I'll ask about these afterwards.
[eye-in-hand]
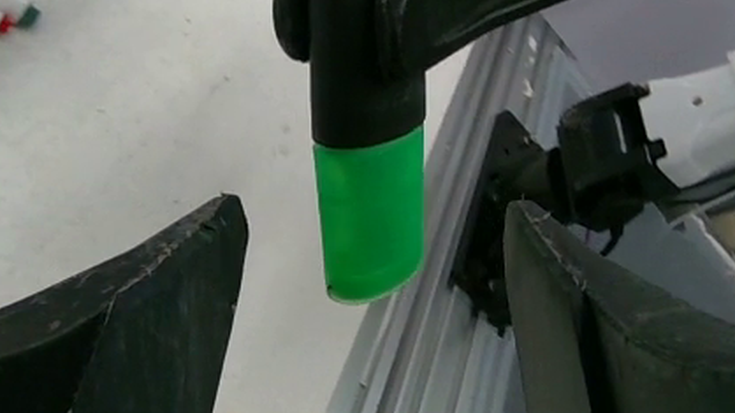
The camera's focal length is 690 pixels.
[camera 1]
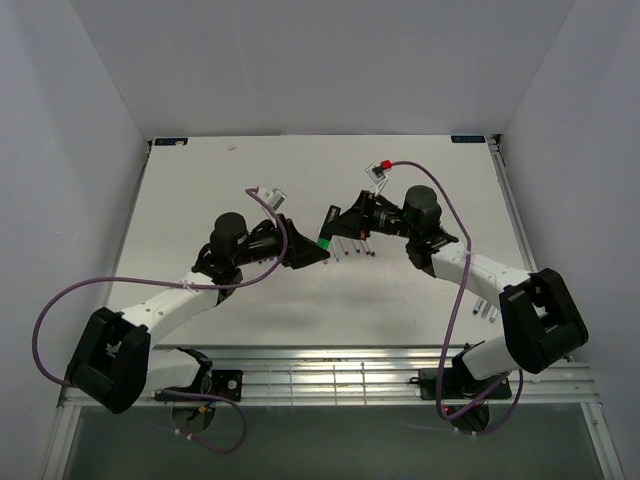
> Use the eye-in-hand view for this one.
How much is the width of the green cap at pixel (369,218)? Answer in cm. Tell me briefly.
Measured across, the green cap at pixel (369,218) comes to 1.9 cm.
